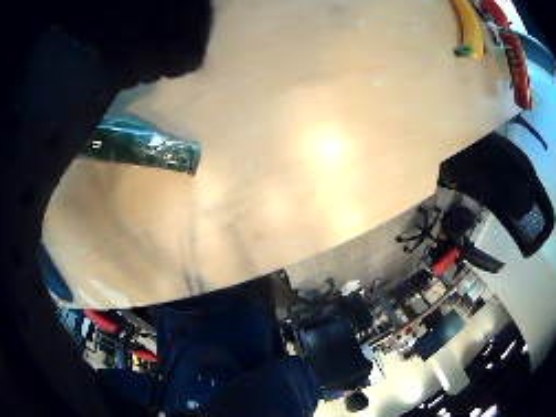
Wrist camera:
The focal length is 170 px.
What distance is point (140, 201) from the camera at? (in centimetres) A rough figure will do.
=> approximately 14 centimetres
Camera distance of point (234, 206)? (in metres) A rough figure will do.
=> approximately 0.17 metres
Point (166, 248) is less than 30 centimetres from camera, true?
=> yes
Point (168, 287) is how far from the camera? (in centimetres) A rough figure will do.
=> approximately 18 centimetres
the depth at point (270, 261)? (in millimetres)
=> approximately 196 millimetres
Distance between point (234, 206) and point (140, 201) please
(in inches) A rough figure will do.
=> approximately 4 inches
